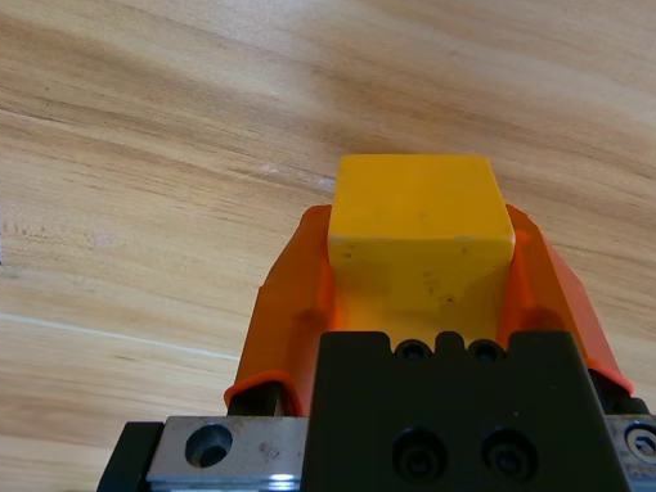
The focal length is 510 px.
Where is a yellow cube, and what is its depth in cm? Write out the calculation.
Position in the image: (422, 238)
Endpoints: (328, 249), (512, 249)
Span in pixels = 512 − 328 = 184 px
Real span ≈ 4.1 cm
Depth = focal length × real span / span in pixels = 510 × 4.1 / 184 = 11.4 cm
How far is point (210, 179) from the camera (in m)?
0.170
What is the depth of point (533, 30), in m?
0.147
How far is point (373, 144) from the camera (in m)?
0.166
